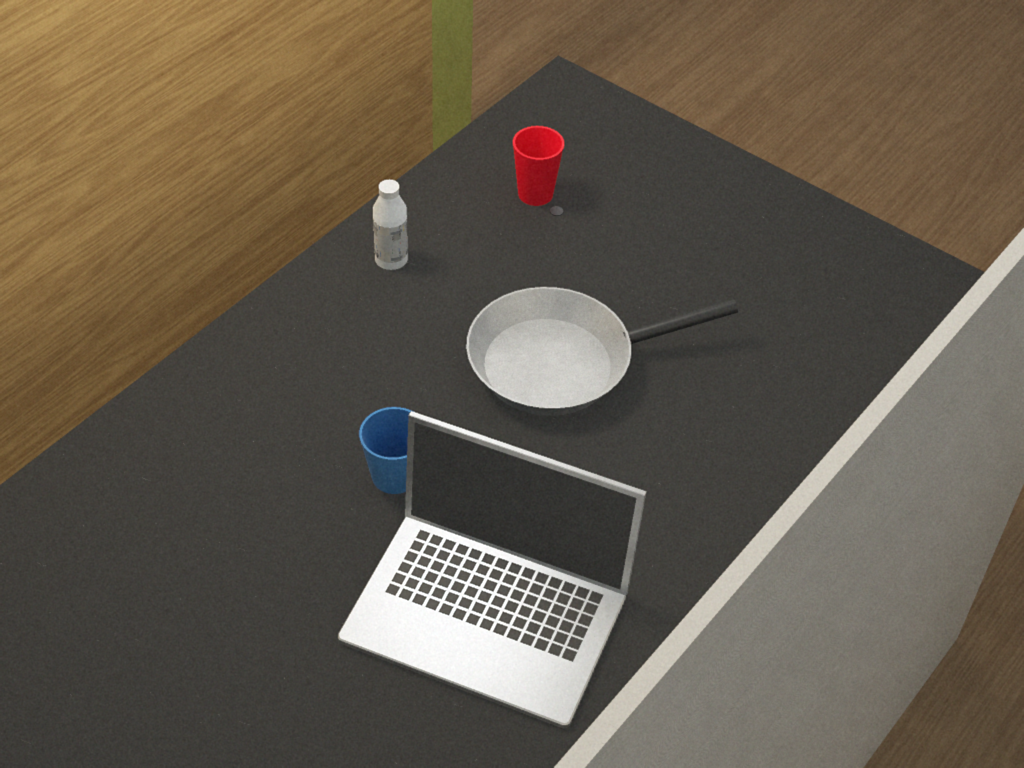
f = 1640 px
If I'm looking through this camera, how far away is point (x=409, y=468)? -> 215 centimetres
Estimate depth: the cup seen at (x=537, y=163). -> 257 centimetres
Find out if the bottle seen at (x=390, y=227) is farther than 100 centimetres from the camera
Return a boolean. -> true
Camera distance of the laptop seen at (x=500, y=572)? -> 216 centimetres
